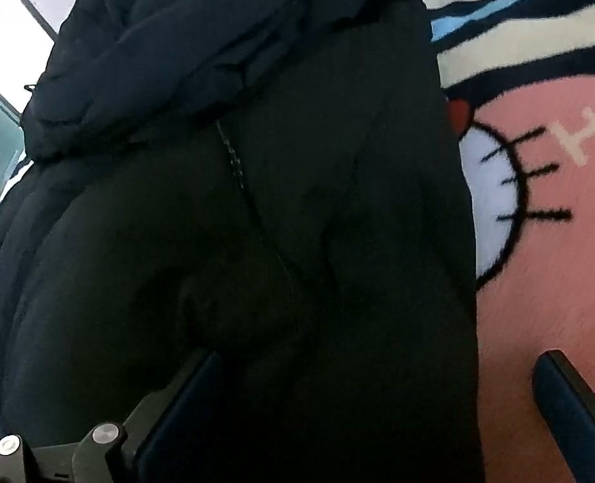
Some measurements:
What's the extra depth of the spot at x=226, y=297 beyond the spot at x=310, y=449? Answer in millimeters. Digits only.
=> 30
What's the extra depth of the spot at x=311, y=41 beyond the spot at x=231, y=290? Answer in millimeters. Digits only.
=> 107
What's the extra depth of the spot at x=239, y=234 beyond the spot at x=409, y=323? Answer in millimeters. Digits only.
=> 32
